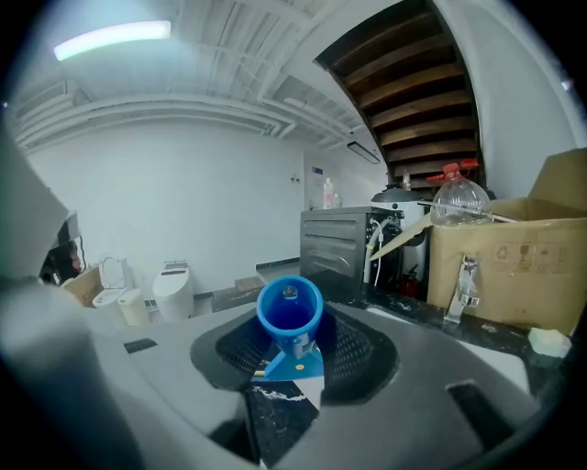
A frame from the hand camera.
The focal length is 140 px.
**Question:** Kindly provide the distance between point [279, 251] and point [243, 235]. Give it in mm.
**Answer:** approximately 677mm

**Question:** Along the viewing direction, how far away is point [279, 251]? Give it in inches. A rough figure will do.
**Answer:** approximately 92in

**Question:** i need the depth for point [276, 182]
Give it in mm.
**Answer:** approximately 2177mm

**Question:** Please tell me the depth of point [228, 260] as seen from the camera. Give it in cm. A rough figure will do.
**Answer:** approximately 187cm

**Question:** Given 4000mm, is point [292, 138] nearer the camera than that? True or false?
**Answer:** true

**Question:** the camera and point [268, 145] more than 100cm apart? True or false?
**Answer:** true

